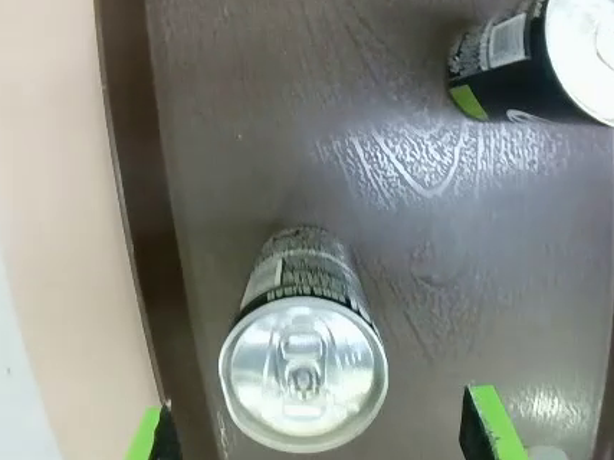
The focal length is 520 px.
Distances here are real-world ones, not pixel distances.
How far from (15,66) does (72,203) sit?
85 millimetres

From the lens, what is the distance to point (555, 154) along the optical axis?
0.260m

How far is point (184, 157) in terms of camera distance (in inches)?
10.14

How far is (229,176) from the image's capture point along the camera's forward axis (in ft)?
0.853

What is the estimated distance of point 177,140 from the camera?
256 mm

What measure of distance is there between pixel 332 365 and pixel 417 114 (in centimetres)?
14.9

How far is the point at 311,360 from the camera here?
0.506ft

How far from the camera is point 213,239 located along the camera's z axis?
0.267 meters

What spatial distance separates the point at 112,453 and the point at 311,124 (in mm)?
237

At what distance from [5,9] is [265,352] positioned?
0.793ft

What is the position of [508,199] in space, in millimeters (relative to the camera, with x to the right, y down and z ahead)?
(107, -17, 264)

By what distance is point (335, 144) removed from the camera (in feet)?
0.845

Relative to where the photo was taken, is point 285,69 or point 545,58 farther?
point 285,69

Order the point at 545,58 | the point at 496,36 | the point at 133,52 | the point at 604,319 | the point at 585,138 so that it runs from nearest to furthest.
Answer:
the point at 545,58 < the point at 496,36 < the point at 133,52 < the point at 585,138 < the point at 604,319

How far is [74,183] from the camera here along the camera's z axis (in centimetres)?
26.1

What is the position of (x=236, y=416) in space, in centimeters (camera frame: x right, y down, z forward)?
(-2.2, 5.9, 15.7)

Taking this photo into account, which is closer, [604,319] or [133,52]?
[133,52]

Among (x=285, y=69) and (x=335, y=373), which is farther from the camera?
(x=285, y=69)

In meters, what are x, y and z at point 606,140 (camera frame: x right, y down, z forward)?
(0.169, -0.052, 0.259)

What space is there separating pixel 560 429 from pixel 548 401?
0.027 m

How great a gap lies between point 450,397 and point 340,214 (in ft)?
0.419

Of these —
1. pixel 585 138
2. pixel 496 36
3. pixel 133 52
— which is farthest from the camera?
pixel 585 138

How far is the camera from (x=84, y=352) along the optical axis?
28.2 centimetres
